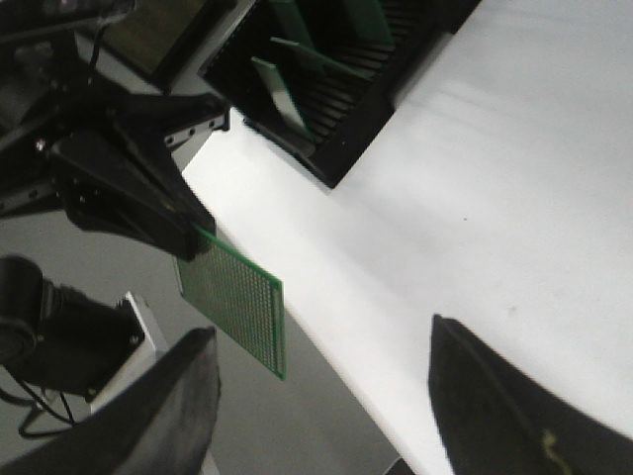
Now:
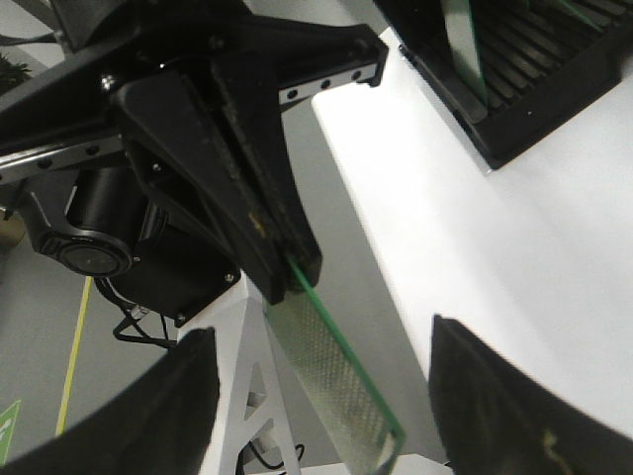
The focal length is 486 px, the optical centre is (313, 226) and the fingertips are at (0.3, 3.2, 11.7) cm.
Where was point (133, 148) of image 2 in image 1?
[63, 188]
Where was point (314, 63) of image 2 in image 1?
[180, 119]
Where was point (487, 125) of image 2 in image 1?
[317, 156]
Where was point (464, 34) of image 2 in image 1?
[284, 97]
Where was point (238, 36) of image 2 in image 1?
[125, 106]
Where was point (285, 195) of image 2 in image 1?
[181, 189]
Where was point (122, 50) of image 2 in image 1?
[48, 123]
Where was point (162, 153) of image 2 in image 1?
[91, 179]
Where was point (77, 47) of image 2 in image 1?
[12, 128]
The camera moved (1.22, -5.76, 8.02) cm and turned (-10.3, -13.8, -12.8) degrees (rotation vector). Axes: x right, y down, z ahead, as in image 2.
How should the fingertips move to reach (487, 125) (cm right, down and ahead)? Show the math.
Same point in image 1: (317, 156)
Lens distortion: small
Without the rotation = (317, 156) rotated by (10.3, 13.8, 12.8) degrees = (466, 76)
Shift in y = 76 − 125 = -49 px
Pixels from centre = 76 − 226 = -150 px
Depth = (focal length × move down − pixels from centre × move ahead) / shift = (486 × (-5.76) − (-150) × 8.02) / (-49) = (-2799.36 − (-1203)) / (-49) = -1596.36 / (-49) = 32.6 cm
Right of the camera = (x − centre x) × depth / focal length = (487 − 313) × 32.6 / 486 = 11.7 cm
Down from the camera = (y − centre y) × depth / focal length = (125 − 226) × 32.6 / 486 = -6.8 cm
Offset = (right, down, depth) − fingertips = (11.7, -6.8, 32.6) − (0.3, 3.2, 11.7) = (11.4, -10.0, 20.9) cm
Between the fingers? no
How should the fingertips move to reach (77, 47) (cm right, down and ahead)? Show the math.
Same point in image 1: (12, 128)
Lens distortion: small
Without the rotation = (12, 128) rotated by (10.3, 13.8, 12.8) degrees = (178, -2)
Shift in x = 178 − 77 = 101 px
Pixels from centre = 178 − 313 = -135 px
Depth = (focal length × move right − pixels from centre × move ahead) / shift = (486 × 1.22 − (-135) × 8.02) / 101 = (592.92 − (-1082.7)) / 101 = 1675.62 / 101 = 16.6 cm
Right of the camera = (x − centre x) × depth / focal length = (77 − 313) × 16.6 / 486 = -8.1 cm
Down from the camera = (y − centre y) × depth / focal length = (47 − 226) × 16.6 / 486 = -6.1 cm
Offset = (right, down, depth) − fingertips = (-8.1, -6.1, 16.6) − (0.3, 3.2, 11.7) = (-8.4, -9.3, 4.9) cm
Between the fingers? no
